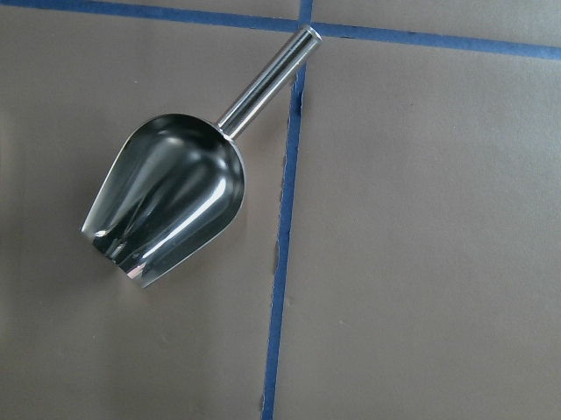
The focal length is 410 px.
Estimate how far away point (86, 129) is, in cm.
33.3
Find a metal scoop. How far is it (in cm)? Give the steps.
Pixel: (170, 194)
Endpoints: (104, 254), (320, 39)
Size in the image = √((320 − 104)² + (254 − 39)²) = 305 px
Actual size ≈ 23.3 cm
Distance = focal length × actual size / size in the image = 410 × 23.3 / 305 = 31.3 cm
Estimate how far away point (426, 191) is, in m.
0.341
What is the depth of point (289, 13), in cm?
32.8
